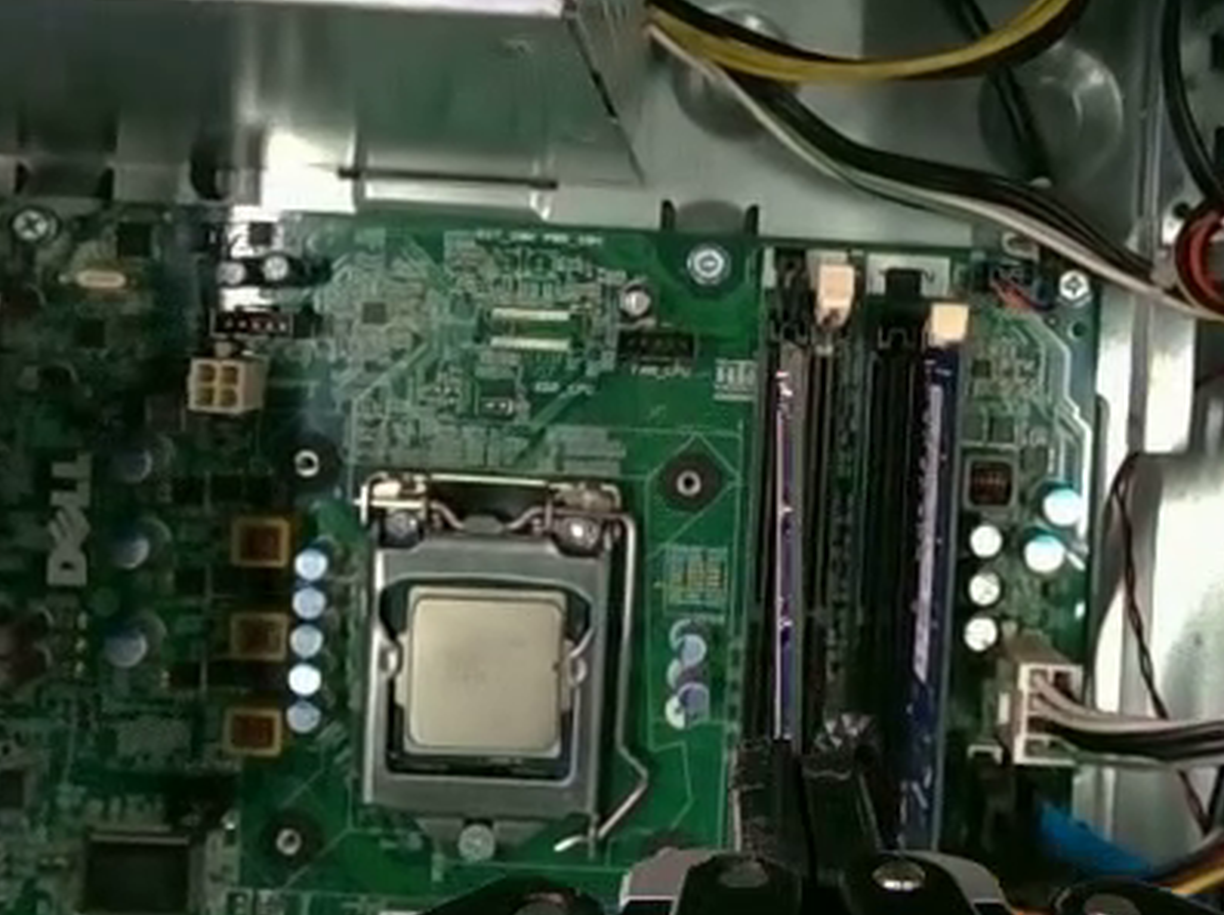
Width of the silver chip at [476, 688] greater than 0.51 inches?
Yes
